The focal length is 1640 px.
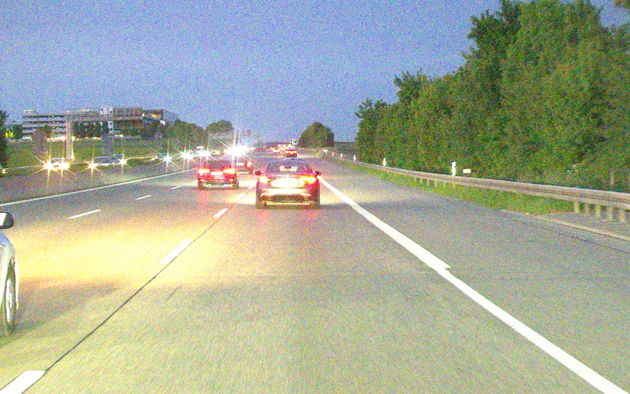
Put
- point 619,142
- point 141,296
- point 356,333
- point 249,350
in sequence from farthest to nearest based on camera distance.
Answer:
point 619,142
point 141,296
point 356,333
point 249,350

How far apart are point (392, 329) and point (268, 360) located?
2.43 metres

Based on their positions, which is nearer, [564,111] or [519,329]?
[519,329]

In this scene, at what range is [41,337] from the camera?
13.8m

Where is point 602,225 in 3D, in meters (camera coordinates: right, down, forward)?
(5.77, 0.56, 32.85)

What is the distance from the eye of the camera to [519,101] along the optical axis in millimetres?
71256

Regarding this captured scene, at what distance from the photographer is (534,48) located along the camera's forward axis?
233 feet

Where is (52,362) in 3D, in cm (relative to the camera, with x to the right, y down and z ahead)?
(-195, 122, 1215)

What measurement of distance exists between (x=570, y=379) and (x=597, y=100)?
45688 mm

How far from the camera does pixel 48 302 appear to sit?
55.7 ft

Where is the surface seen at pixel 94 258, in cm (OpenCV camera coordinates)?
(-328, 90, 2426)

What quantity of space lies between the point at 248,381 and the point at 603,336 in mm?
3928

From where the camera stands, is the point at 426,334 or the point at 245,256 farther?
the point at 245,256

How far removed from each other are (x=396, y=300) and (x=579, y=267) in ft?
18.5

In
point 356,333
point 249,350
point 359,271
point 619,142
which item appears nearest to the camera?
point 249,350

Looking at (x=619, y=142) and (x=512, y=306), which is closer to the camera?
(x=512, y=306)

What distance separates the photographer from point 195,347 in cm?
1302

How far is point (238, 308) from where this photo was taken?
1642 centimetres

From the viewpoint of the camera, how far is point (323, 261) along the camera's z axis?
76.9 feet

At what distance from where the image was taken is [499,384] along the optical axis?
11.0 meters

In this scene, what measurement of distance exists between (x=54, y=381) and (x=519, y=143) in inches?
2383

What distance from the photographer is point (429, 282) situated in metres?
19.8

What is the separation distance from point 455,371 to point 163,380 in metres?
2.09
